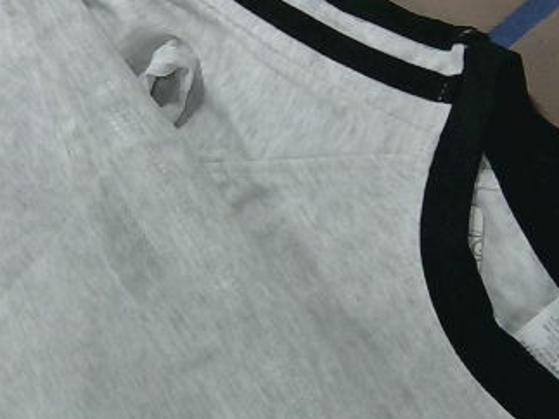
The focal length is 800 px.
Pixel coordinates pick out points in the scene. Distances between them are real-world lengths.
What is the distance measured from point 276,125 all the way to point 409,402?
12.3cm

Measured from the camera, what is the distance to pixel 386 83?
0.312m

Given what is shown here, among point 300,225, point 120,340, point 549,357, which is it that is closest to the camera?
point 549,357

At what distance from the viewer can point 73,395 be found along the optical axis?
360mm

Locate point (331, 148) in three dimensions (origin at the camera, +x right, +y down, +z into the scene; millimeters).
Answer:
(21, -25, 321)

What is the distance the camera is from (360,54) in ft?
1.042

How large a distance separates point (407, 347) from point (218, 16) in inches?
6.44

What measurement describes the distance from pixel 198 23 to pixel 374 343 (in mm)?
160

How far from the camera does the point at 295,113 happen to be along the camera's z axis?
1.083 feet

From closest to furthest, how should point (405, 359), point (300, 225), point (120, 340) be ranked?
point (405, 359)
point (300, 225)
point (120, 340)

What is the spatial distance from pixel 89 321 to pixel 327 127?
0.454ft

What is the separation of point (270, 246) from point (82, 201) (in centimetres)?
9.8

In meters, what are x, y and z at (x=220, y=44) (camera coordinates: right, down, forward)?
(-0.026, -0.072, 0.349)

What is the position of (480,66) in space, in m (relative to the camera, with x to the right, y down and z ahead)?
(0.075, -0.054, 0.296)

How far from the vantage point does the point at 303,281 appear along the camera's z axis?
1.050 ft

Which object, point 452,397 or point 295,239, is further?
point 295,239

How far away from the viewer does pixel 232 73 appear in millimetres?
345

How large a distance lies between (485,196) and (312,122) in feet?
0.254

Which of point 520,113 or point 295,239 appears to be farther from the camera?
point 295,239

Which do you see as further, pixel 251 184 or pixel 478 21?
pixel 251 184

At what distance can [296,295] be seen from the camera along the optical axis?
0.321 metres

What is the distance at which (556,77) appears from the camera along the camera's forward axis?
28.7cm

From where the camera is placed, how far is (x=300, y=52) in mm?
330
